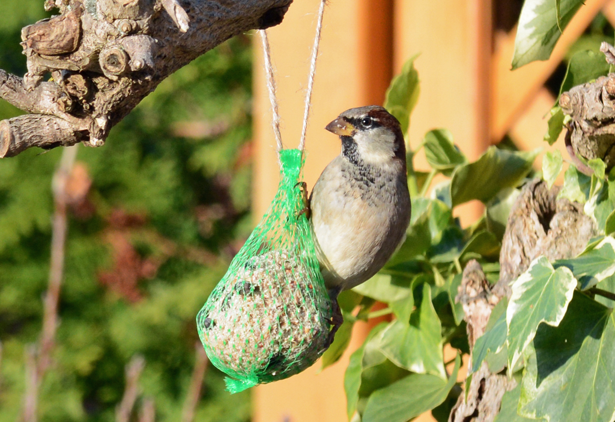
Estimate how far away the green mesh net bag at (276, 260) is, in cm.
402.0
